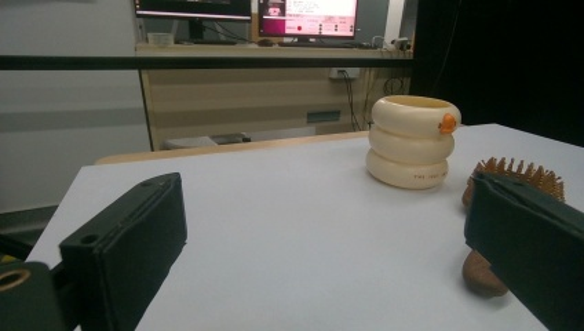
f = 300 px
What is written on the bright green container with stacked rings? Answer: The container with stacked rings is cream-coloured, not bright green.
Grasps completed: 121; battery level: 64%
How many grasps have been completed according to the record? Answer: 121 grasps
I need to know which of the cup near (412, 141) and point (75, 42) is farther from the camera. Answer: Farther: point (75, 42)
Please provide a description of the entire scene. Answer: A white tabletop holds a cream-coloured, ringed container with a small orange duck-like decoration, a brush with brown bristles and a small brown object. Two dark gripper fingers extend into the view from the left and right. Monitors on a desk, cables and a wall outlet are visible in the background.
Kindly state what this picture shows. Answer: The picture shows a robotic gripper's dark fingers above a white table bearing a cream ringed container, a bristled brush and a small brown object, with monitors in the background.
